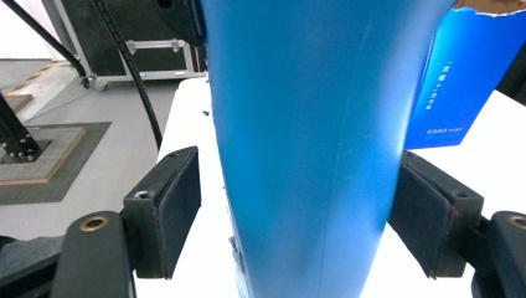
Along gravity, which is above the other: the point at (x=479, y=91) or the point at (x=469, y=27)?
The point at (x=469, y=27)

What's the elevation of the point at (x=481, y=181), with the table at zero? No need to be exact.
Approx. 0.00 metres

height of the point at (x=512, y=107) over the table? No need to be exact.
Approx. 0.00 metres

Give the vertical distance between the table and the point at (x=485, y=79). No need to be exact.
Approx. 0.09 metres

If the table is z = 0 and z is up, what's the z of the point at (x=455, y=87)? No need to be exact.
Approx. 0.09 metres

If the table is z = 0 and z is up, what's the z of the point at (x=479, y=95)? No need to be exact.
Approx. 0.07 metres

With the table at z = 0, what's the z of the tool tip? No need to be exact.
Approx. 0.14 metres

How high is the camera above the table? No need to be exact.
Approx. 0.21 metres

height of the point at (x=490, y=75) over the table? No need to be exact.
Approx. 0.10 metres

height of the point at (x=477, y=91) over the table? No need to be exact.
Approx. 0.08 metres

